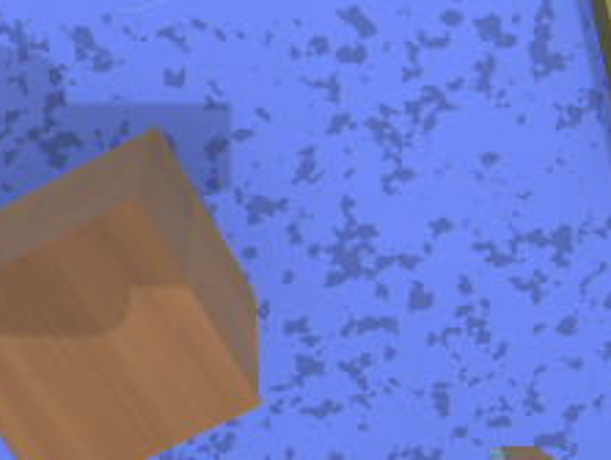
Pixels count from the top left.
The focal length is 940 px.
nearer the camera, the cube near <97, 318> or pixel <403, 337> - the cube near <97, 318>
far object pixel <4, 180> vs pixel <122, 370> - pixel <4, 180>
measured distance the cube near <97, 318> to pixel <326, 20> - 7.8 centimeters
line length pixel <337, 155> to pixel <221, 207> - 2.8 centimeters
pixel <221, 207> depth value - 20.8 centimeters
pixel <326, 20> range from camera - 19.4 centimeters
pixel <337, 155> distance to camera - 20.5 centimeters
